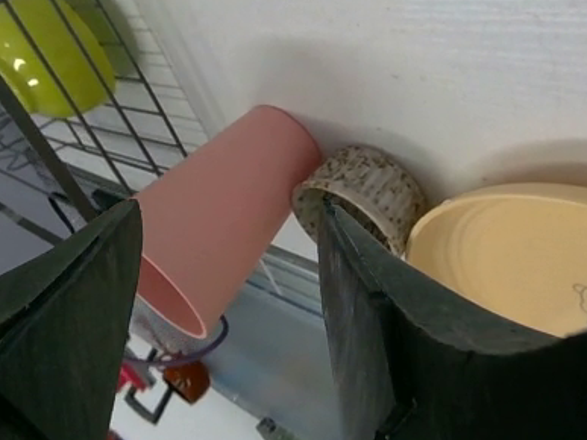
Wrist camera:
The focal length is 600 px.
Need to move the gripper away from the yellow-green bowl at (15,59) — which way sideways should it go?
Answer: right
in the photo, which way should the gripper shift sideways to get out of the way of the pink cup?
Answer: right
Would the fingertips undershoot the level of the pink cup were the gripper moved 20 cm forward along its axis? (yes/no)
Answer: No.
